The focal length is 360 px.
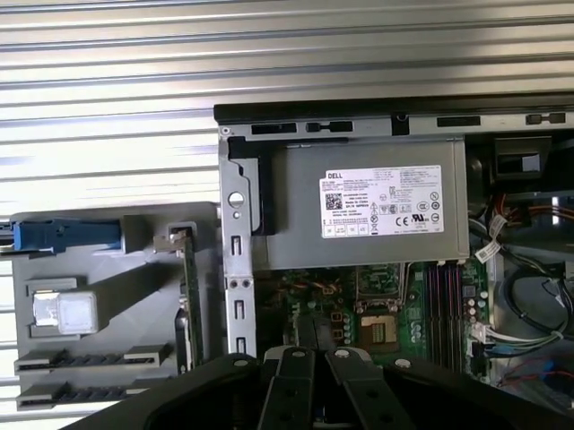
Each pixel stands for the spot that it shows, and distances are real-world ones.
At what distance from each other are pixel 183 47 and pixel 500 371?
0.49 m

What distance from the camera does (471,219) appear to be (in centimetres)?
35.8

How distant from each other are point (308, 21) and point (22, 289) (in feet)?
1.36

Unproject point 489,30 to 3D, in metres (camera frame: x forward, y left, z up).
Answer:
(0.370, -0.213, 0.199)

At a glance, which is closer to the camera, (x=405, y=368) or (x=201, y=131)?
(x=405, y=368)

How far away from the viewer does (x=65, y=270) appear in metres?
0.37

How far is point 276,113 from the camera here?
0.688ft

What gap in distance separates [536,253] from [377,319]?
0.529ft

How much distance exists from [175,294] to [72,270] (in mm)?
111

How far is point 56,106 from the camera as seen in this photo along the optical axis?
374 mm

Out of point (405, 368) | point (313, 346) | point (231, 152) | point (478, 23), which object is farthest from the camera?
point (478, 23)

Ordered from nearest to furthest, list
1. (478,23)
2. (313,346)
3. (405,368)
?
(405,368)
(313,346)
(478,23)

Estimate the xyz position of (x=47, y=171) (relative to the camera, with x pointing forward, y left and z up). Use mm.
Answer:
(376, 257, 51)

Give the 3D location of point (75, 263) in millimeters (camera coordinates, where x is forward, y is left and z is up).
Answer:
(369, 222, -47)

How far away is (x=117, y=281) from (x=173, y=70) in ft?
0.75

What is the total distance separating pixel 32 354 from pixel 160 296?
14.4 centimetres

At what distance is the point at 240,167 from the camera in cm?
20.7

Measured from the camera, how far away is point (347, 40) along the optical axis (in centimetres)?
37.2

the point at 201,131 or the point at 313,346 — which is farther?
the point at 201,131

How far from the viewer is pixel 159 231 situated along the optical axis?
371 mm

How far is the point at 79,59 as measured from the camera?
1.224 feet

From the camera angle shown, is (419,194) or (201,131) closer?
(419,194)

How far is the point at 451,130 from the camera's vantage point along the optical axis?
21.3 cm
